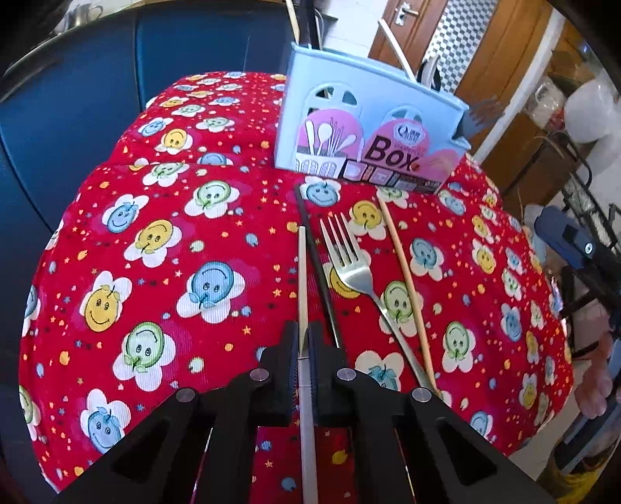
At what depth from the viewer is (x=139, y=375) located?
96 millimetres

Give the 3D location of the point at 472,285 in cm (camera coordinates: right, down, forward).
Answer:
(14.7, 1.8, 17.3)

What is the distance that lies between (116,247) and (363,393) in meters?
0.169

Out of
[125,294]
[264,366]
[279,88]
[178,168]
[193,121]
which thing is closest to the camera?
[264,366]

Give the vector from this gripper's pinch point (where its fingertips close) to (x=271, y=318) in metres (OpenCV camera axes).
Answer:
(-0.018, -0.005, 0.000)

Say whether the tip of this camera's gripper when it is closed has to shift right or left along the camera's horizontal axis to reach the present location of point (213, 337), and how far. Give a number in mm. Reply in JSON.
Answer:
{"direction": "left", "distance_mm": 49}

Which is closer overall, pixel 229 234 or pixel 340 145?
pixel 229 234

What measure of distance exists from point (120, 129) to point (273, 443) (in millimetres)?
724

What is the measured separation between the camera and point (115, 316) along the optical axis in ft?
0.349

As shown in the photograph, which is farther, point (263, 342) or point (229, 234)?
point (229, 234)

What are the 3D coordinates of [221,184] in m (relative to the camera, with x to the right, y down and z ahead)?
(-0.066, -0.064, 0.172)

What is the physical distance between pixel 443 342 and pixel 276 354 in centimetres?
12.0

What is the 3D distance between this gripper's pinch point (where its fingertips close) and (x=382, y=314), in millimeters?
51

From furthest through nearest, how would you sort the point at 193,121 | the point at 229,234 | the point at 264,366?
the point at 193,121 → the point at 229,234 → the point at 264,366

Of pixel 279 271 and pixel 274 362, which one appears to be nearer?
pixel 274 362

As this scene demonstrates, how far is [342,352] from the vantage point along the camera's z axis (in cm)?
9.6

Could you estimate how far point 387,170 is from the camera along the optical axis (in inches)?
7.94

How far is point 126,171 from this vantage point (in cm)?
16.2

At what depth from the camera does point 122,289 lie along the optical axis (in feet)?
0.378

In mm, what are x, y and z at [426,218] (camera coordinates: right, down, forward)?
(115, -45, 205)

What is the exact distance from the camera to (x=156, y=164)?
17.3cm

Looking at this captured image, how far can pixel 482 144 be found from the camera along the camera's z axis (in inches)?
41.52

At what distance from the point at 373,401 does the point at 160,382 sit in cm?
10.4

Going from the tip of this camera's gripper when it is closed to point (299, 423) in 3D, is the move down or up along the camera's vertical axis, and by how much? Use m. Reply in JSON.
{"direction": "down", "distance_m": 0.046}

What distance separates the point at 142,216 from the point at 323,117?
153 mm

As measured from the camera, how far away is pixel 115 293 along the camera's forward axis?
0.112 meters

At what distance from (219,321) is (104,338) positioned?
0.075 metres
